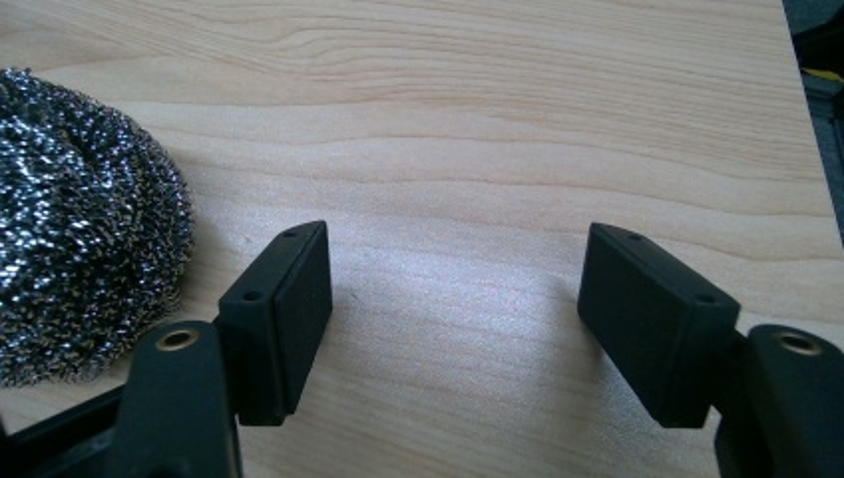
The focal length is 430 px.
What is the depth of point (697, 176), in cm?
12.7
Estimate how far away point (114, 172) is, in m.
0.084
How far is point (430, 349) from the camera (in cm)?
10.2
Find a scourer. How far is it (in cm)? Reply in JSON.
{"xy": [94, 202], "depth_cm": 7.6}
